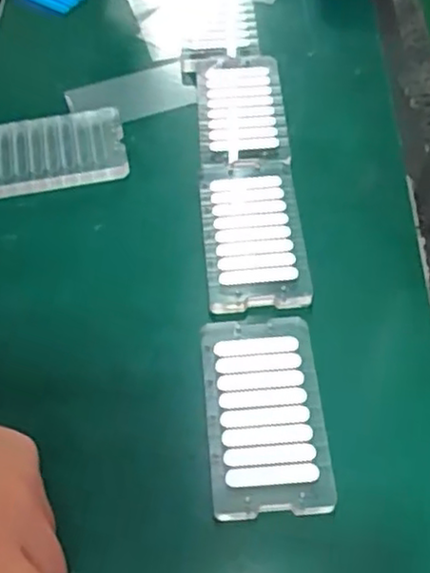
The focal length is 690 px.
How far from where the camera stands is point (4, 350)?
0.439m

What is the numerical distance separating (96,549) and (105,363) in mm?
113

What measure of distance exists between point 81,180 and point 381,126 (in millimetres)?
237

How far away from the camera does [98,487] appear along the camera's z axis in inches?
15.27

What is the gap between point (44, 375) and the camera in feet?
1.393

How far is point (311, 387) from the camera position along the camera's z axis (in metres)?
0.409

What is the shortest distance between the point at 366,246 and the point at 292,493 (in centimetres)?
19.8

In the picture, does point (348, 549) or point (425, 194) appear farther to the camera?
point (425, 194)

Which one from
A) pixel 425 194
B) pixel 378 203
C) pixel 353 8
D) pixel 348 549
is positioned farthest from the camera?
pixel 353 8

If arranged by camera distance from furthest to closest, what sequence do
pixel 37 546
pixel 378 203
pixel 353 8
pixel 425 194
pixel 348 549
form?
pixel 353 8, pixel 378 203, pixel 425 194, pixel 348 549, pixel 37 546

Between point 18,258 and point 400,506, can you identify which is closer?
point 400,506

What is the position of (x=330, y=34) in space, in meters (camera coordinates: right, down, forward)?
(0.099, -0.216, 0.610)

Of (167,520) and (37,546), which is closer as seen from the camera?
(37,546)

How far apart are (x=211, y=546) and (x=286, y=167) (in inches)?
10.86

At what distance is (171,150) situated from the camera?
20.86 inches

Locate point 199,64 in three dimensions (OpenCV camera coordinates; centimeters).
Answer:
(-1.3, -18.3, 58.1)

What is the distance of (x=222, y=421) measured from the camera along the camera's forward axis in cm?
39.8

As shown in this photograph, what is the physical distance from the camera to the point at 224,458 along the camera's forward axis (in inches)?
15.11

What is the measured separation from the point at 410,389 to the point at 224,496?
13.6 cm

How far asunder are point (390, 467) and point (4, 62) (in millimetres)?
512

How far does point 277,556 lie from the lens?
14.37 inches

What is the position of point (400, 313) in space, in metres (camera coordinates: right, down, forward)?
(0.123, 0.018, 0.457)

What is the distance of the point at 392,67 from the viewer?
0.580m
